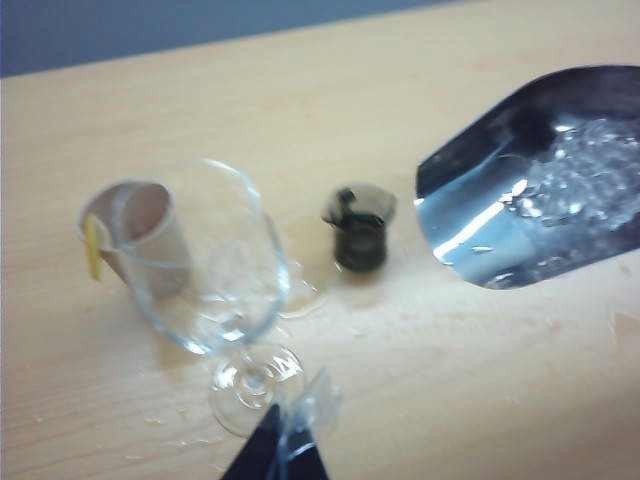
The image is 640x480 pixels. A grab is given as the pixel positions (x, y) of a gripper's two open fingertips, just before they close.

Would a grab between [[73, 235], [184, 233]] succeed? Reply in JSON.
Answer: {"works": true}

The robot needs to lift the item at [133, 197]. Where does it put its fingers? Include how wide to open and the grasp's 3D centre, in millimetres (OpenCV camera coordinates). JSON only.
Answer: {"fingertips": [[79, 251], [184, 201]], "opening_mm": 86, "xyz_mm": [-153, -13, 360]}

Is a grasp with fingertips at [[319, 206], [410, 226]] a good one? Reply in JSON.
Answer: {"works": true}

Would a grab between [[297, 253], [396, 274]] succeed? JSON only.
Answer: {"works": false, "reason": "slips"}

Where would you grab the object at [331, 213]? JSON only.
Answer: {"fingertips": [[313, 228], [404, 229]]}

